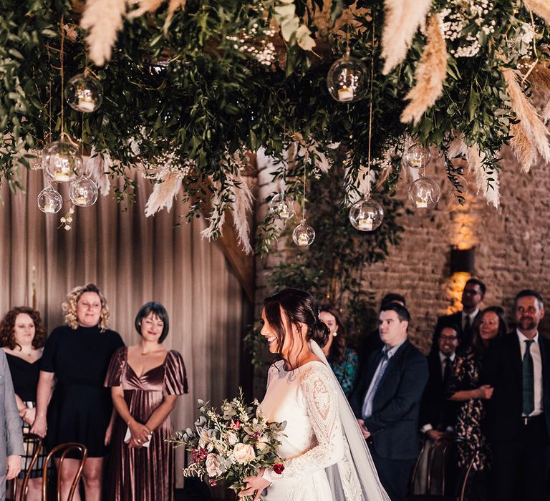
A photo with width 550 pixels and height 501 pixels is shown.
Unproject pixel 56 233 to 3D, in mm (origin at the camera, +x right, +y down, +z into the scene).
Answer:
(-1860, -143, 6523)

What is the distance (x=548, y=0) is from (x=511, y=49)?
0.43 m

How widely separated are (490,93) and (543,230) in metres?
6.12

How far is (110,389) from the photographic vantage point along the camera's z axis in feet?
17.4

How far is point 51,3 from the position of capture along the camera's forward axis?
7.88 feet

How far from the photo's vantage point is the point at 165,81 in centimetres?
309

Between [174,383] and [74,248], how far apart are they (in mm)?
1976

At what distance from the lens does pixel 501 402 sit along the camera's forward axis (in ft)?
16.8

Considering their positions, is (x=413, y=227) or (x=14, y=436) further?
(x=413, y=227)

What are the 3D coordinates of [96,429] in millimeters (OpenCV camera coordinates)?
(-1210, 1215, 5195)

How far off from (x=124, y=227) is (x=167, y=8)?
15.1 ft

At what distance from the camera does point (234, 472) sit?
9.45ft

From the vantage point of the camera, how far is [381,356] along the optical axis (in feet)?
16.1

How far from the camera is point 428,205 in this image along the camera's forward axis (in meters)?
3.27

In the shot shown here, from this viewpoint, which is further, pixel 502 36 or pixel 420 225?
pixel 420 225

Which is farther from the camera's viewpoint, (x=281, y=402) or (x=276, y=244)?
(x=276, y=244)

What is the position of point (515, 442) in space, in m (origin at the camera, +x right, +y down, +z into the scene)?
(1.59, 1.27, 5.05)

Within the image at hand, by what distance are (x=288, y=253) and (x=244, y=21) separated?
446 cm

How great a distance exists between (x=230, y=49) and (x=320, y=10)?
31cm

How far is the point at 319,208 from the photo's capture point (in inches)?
268

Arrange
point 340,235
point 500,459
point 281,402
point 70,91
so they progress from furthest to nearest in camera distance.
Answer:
1. point 340,235
2. point 500,459
3. point 281,402
4. point 70,91

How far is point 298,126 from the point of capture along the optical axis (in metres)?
3.44

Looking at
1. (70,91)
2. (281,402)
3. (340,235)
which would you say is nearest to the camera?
(70,91)
